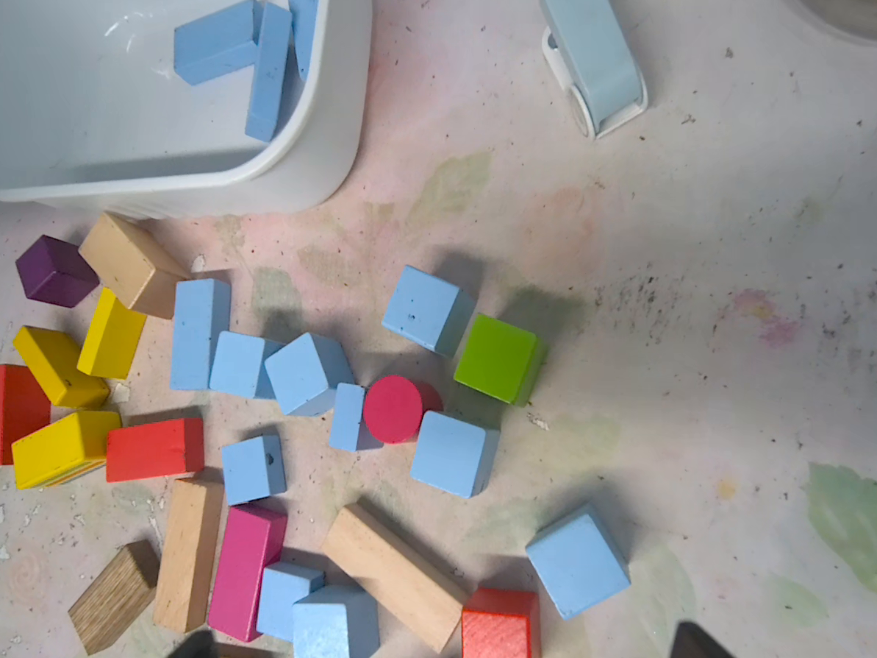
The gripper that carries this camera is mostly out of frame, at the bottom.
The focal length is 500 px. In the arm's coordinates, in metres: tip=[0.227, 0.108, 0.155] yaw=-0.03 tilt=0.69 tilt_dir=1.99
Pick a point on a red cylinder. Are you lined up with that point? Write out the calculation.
Red cylinder: at (398, 408)
Spot straight below the gripper: (532, 538)
Gap right in the image: about -0.060 m
Gap up in the image: about 0.050 m
Image right, in the arm's axes = (cos(yaw), sin(yaw)) = (cos(-0.03), sin(-0.03)) = (1.000, -0.030)
Image up, in the arm's axes = (-sin(yaw), cos(yaw)) = (0.030, 1.000)
Move = gap right * image right + gap up * image up = -0.060 * (1.000, -0.030) + 0.050 * (0.030, 1.000) = (-0.058, 0.052) m
Target = tip + move = (0.227, 0.108) + (-0.058, 0.052) = (0.169, 0.160) m
Distance to move = sqrt((-0.058)^2 + 0.052^2) = 0.078 m
Lined up (within 0.02 m)? 0.078 >= 0.02, so no
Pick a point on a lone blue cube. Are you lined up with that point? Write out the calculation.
Lone blue cube: at (578, 561)
Spot straight below the gripper: (532, 538)
Gap right in the image: about 0.018 m
Gap up in the image: about -0.007 m
Image right, in the arm's axes = (cos(yaw), sin(yaw)) = (cos(-0.03), sin(-0.03)) = (1.000, -0.030)
Image up, in the arm's axes = (-sin(yaw), cos(yaw)) = (0.030, 1.000)
Move = gap right * image right + gap up * image up = 0.018 * (1.000, -0.030) + (-0.007) * (0.030, 1.000) = (0.018, -0.008) m
Target = tip + move = (0.227, 0.108) + (0.018, -0.008) = (0.245, 0.100) m
Distance to move = sqrt(0.018^2 + (-0.008)^2) = 0.01970 m
Lined up (within 0.02 m)? 0.01970 < 0.02, so yes
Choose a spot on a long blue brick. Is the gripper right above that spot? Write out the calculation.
Long blue brick: at (201, 333)
Spot straight below the gripper: (532, 538)
Gap right in the image: about -0.191 m
Gap up in the image: about 0.093 m
Image right, in the arm's axes = (cos(yaw), sin(yaw)) = (cos(-0.03), sin(-0.03)) = (1.000, -0.030)
Image up, in the arm's axes = (-sin(yaw), cos(yaw)) = (0.030, 1.000)
Move = gap right * image right + gap up * image up = -0.191 * (1.000, -0.030) + 0.093 * (0.030, 1.000) = (-0.188, 0.099) m
Target = tip + move = (0.227, 0.108) + (-0.188, 0.099) = (0.039, 0.207) m
Distance to move = sqrt((-0.188)^2 + 0.099^2) = 0.212 m
Lined up (within 0.02 m)? 0.212 >= 0.02, so no
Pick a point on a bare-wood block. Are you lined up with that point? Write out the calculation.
Bare-wood block: at (133, 265)
Spot straight below the gripper: (532, 538)
Gap right in the image: about -0.230 m
Gap up in the image: about 0.130 m
Image right, in the arm's axes = (cos(yaw), sin(yaw)) = (cos(-0.03), sin(-0.03)) = (1.000, -0.030)
Image up, in the arm's axes = (-sin(yaw), cos(yaw)) = (0.030, 1.000)
Move = gap right * image right + gap up * image up = -0.230 * (1.000, -0.030) + 0.130 * (0.030, 1.000) = (-0.226, 0.137) m
Target = tip + move = (0.227, 0.108) + (-0.226, 0.137) = (0.001, 0.245) m
Distance to move = sqrt((-0.226)^2 + 0.137^2) = 0.264 m
Lined up (within 0.02 m)? 0.264 >= 0.02, so no
